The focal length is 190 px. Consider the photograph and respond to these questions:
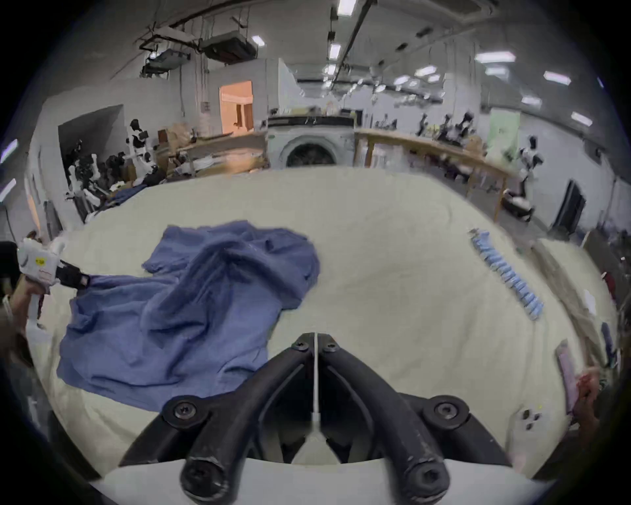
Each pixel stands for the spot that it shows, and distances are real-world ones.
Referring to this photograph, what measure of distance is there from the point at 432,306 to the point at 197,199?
714mm

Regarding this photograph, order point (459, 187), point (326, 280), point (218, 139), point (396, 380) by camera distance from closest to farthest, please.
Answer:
point (396, 380) < point (326, 280) < point (218, 139) < point (459, 187)

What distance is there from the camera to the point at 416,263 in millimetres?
299

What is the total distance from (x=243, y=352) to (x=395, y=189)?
2.085 ft

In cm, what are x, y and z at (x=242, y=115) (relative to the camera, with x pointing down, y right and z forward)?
(-438.6, -232.8, 464.3)

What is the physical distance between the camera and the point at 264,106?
4444 millimetres

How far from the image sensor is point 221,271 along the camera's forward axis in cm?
24.1

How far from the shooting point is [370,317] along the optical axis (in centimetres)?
22.3

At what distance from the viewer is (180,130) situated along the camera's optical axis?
1042 mm

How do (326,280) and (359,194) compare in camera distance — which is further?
(359,194)

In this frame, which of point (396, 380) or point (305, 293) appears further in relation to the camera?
point (305, 293)

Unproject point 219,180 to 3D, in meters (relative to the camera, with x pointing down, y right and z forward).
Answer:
(-0.324, -0.433, 0.728)

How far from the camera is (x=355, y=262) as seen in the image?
0.991 feet

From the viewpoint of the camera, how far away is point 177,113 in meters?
3.453

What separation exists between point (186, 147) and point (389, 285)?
1686mm

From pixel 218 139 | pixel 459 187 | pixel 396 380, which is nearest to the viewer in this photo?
pixel 396 380

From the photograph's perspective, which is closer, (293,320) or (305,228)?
(293,320)

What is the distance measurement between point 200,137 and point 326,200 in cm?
167.3

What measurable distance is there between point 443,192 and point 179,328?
891mm

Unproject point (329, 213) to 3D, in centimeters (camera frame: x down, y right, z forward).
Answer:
(-9.2, 3.3, 43.4)

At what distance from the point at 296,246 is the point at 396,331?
19.3 centimetres

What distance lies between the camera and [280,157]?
1.167 meters

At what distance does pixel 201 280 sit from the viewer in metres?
0.218
